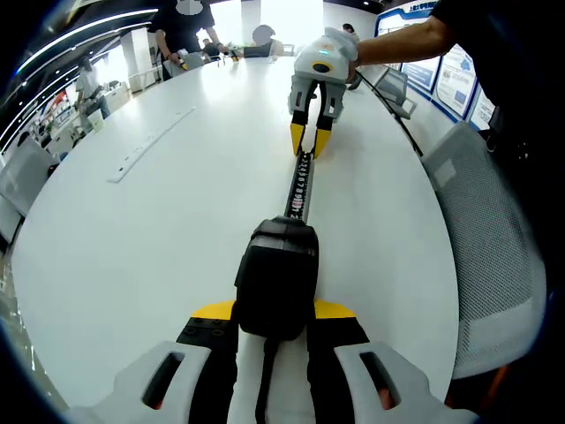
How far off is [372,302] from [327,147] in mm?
268

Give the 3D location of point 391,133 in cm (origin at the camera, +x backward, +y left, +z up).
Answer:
(-39.3, -29.7, 21.4)

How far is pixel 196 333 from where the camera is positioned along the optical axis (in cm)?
6.9

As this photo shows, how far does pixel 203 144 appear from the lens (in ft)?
1.02

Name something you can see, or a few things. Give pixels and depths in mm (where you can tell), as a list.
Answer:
- mesh chair (495, 238)
- blade (302, 190): 233 mm

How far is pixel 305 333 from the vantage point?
0.14 metres

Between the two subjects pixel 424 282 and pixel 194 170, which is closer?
pixel 424 282

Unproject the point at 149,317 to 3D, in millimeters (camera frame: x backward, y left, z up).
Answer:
(-142, 140, -111)

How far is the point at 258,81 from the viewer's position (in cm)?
60.5

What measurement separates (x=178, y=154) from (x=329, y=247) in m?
0.30

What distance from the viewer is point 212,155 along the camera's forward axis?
29.1 cm

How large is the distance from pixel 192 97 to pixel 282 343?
704 millimetres

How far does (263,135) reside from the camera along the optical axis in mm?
331

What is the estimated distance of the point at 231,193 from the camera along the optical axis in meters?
0.24

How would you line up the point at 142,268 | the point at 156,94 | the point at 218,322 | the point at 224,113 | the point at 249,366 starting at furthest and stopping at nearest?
the point at 156,94, the point at 224,113, the point at 142,268, the point at 249,366, the point at 218,322

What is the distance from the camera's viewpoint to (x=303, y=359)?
12.9 cm

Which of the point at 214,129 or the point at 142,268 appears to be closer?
the point at 142,268

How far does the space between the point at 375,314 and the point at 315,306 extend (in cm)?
11.6
